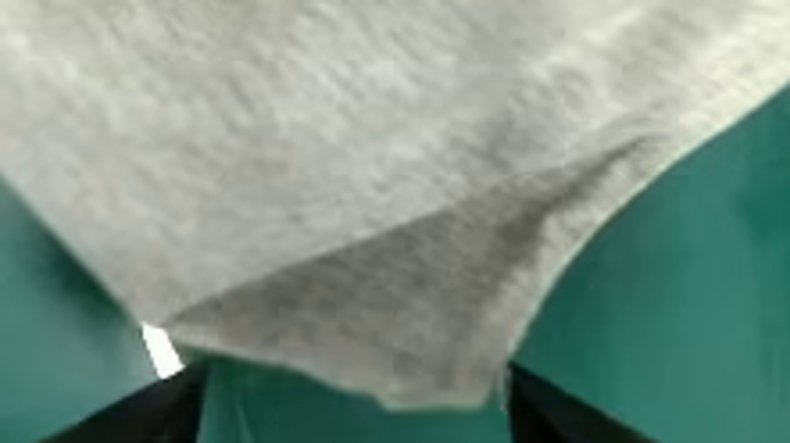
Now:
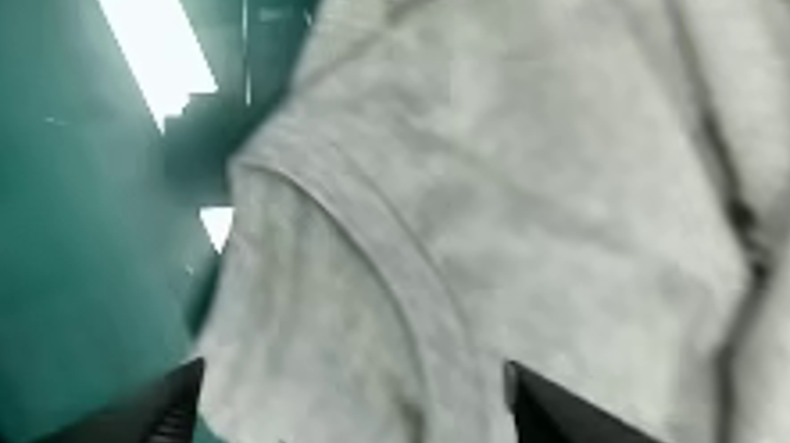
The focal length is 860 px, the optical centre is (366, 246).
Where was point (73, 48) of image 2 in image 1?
out of view
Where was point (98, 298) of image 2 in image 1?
out of view
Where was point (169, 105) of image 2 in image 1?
out of view
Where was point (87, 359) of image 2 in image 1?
out of view
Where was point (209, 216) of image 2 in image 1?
out of view
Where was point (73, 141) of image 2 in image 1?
out of view
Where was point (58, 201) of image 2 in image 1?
out of view
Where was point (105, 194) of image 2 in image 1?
out of view
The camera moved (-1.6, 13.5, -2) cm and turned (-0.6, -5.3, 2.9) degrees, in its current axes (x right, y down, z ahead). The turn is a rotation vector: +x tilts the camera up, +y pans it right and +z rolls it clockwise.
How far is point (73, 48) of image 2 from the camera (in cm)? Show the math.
Same point in image 1: out of view, so can't triangulate
Depth by eye ~ 24.7 cm
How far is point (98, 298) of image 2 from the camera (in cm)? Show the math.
Same point in image 1: out of view, so can't triangulate
Depth by eye ~ 27.0 cm
